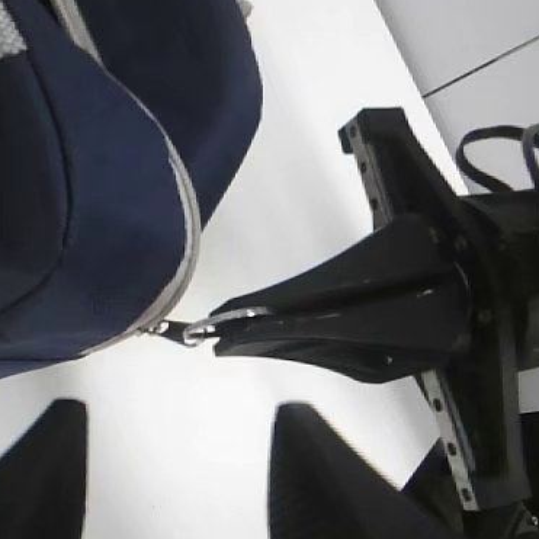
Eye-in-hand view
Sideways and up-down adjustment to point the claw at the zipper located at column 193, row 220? 0.4 cm to the right / 0.9 cm up
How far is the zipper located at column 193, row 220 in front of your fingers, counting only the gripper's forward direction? about 12.2 cm
